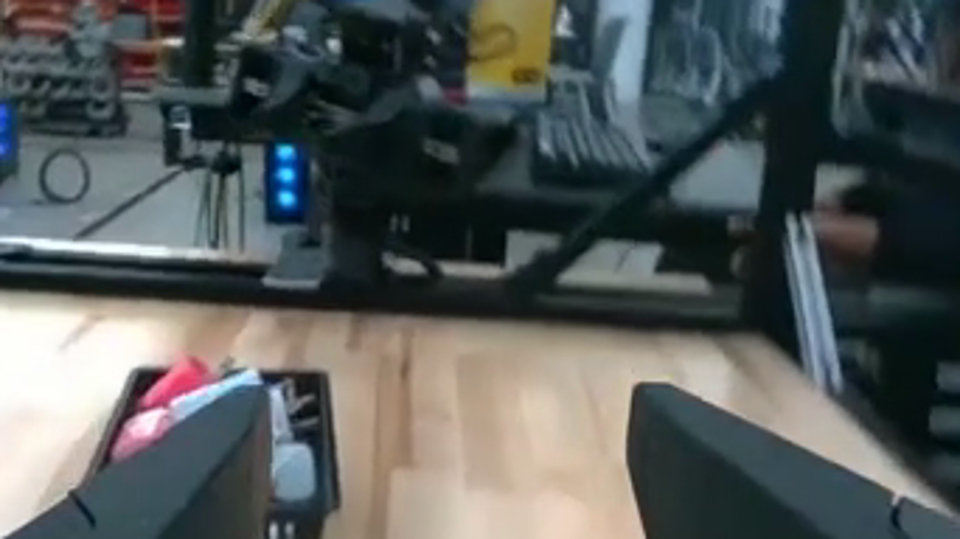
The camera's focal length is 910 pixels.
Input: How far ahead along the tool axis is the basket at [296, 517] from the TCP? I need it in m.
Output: 0.228 m or so.
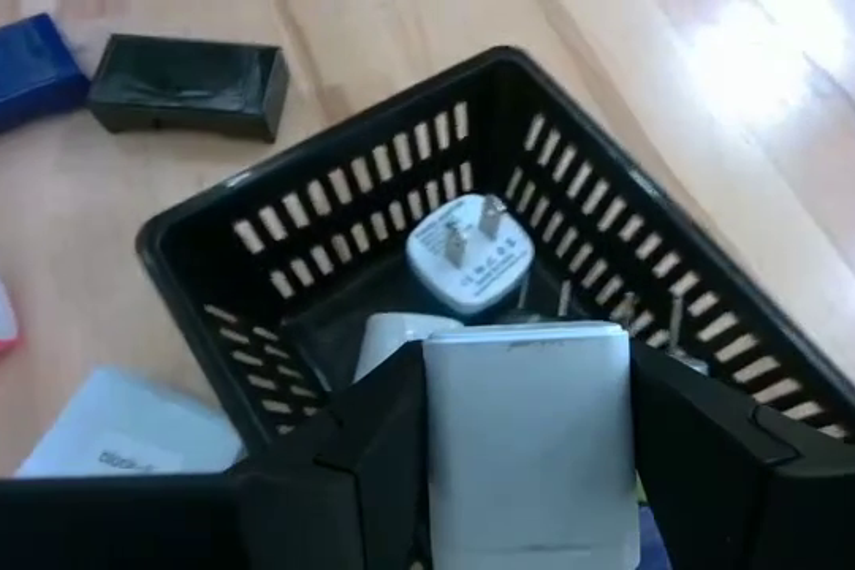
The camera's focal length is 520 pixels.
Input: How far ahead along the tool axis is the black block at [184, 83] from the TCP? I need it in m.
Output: 0.099 m or so.
